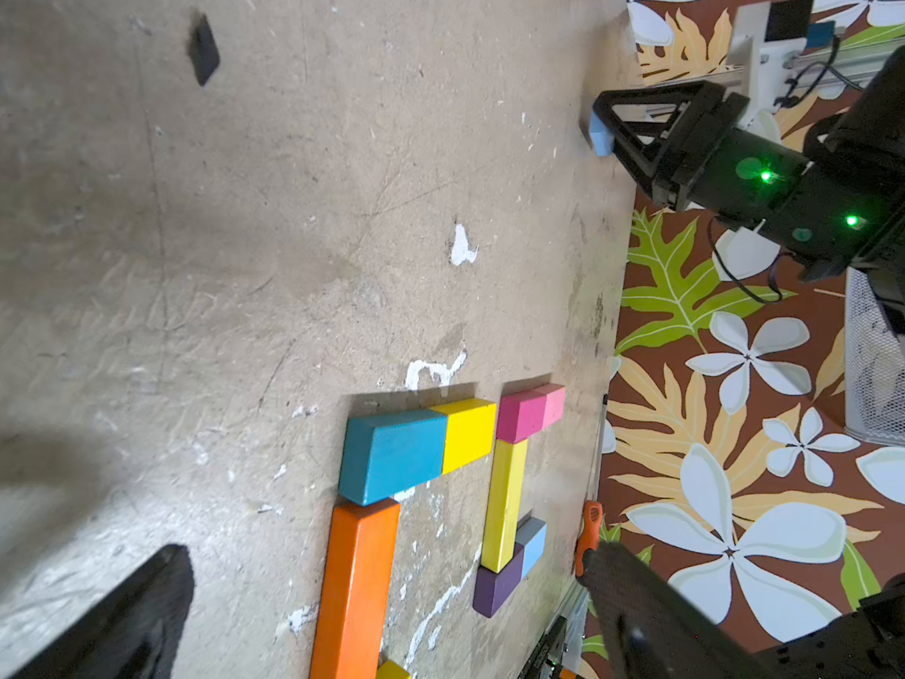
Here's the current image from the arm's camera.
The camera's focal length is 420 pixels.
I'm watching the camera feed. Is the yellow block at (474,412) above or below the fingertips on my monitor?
Above.
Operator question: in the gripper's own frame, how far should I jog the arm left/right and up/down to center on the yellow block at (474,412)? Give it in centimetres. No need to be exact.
Right by 4cm, down by 5cm.
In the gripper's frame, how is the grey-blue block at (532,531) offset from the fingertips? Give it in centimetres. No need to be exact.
Right by 12cm, down by 23cm, forward by 20cm.
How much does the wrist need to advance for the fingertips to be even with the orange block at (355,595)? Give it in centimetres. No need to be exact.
About 4cm.
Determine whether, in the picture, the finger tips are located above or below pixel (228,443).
Below.
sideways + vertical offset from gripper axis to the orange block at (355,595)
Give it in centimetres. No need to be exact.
Left by 2cm, down by 7cm.
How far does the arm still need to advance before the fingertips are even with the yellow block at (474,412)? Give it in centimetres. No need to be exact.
About 13cm.
